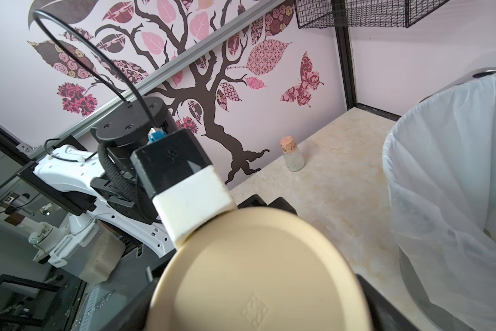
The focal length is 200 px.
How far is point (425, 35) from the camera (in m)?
0.51
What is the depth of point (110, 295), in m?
0.69
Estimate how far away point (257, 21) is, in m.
0.62
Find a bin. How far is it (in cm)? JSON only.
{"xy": [444, 187], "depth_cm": 29.4}
